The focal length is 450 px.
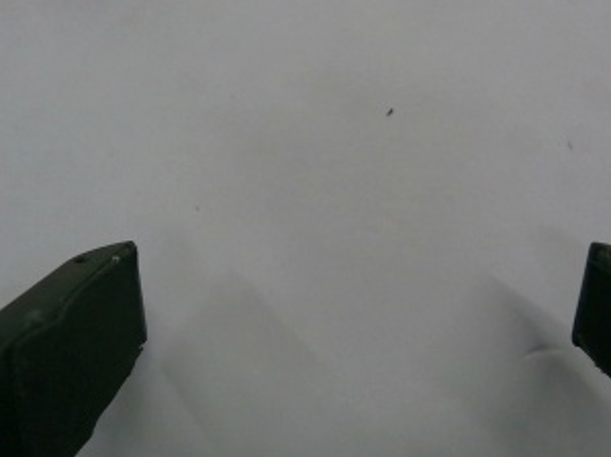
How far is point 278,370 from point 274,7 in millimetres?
122

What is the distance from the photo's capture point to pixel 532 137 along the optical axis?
0.13m

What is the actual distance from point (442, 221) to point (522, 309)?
29 millimetres

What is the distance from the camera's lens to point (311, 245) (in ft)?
0.37

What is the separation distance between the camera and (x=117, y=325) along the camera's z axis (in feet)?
0.25

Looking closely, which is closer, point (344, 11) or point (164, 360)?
point (164, 360)

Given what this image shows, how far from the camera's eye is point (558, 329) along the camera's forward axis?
0.336 feet

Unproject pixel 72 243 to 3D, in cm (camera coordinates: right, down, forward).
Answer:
(-6.0, 0.4, 11.5)

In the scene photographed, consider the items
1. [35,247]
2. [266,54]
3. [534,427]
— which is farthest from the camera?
[266,54]

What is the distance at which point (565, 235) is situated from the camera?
0.372 ft

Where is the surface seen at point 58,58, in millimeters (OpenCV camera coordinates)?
(-80, -56, 146)

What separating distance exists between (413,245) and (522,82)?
0.07m

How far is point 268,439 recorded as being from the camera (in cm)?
9.4

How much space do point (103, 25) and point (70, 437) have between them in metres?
0.14

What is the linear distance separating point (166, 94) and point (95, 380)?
0.308 feet

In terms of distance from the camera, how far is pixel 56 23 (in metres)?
0.15

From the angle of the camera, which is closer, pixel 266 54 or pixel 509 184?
pixel 509 184

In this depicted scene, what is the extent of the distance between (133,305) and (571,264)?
0.336ft

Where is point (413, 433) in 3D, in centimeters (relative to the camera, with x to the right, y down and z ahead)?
(2.3, 4.4, 9.4)

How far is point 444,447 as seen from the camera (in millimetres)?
92

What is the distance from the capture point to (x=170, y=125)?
13.2 cm

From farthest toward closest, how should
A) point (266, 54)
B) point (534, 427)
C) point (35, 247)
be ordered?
point (266, 54) → point (35, 247) → point (534, 427)
